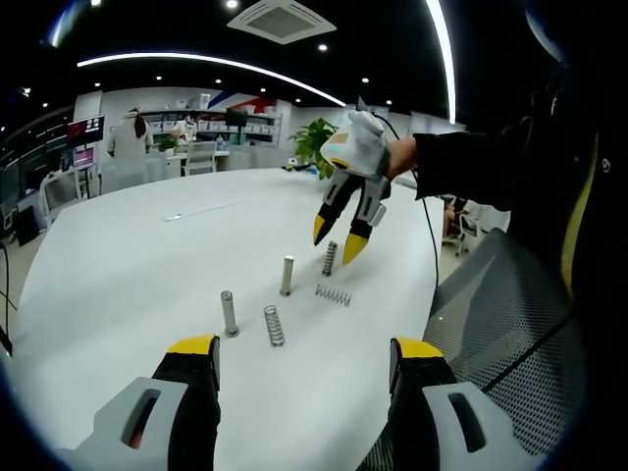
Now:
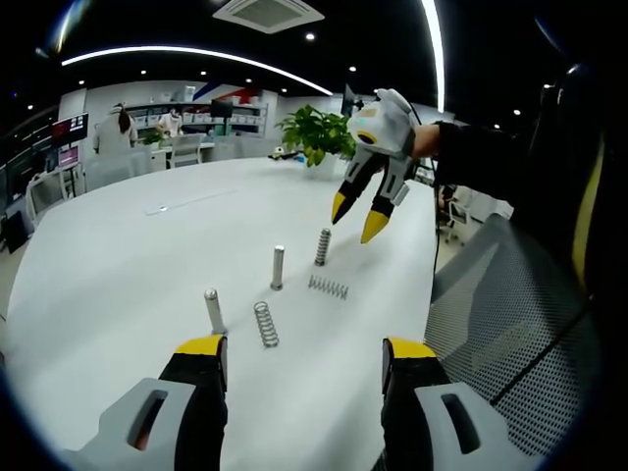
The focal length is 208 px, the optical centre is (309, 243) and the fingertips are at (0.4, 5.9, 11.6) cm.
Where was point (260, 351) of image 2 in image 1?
[268, 350]
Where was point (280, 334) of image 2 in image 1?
[286, 335]
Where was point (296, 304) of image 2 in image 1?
[303, 309]
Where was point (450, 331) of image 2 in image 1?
[446, 340]
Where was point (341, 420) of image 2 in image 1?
[346, 419]
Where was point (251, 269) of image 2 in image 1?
[262, 275]
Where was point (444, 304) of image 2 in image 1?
[444, 315]
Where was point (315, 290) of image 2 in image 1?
[321, 298]
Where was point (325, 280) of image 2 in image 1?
[330, 289]
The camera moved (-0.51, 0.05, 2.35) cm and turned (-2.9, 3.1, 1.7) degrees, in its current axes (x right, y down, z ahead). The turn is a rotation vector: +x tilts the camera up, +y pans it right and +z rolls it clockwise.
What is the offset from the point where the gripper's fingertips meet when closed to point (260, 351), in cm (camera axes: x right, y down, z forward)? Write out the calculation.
Same point in image 1: (268, 350)
Lens distortion: large, but it has little effect on this depth
Without the rotation = (268, 350) rotated by (2.9, -3.1, -1.7) degrees = (260, 339)
Shift in y = 339 − 351 = -12 px
Pixels from centre = 339 − 243 = 96 px
Depth = (focal length × move down − pixels from centre × move ahead) / shift = (208 × 0.05 − 96 × 2.35) / (-12) = (10.4 − 225.6) / (-12) = -215.2 / (-12) = 17.9 cm
Right of the camera ≈ -4.8 cm
Down from the camera ≈ 10.5 cm
Offset = (right, down, depth) − fingertips = (-4.8, 10.5, 17.9) − (0.4, 5.9, 11.6) = (-5.2, 4.6, 6.3) cm
Between the fingers? no
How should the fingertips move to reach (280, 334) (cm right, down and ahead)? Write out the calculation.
Same point in image 1: (286, 335)
Lens distortion: too large to triangulate
Depth by eye ≈ 19.7 cm
Right of the camera ≈ -3.0 cm
Down from the camera ≈ 9.3 cm
Offset = (right, down, depth) − fingertips = (-3.0, 9.3, 19.7) − (0.4, 5.9, 11.6) = (-3.4, 3.4, 8.1) cm
Between the fingers? no
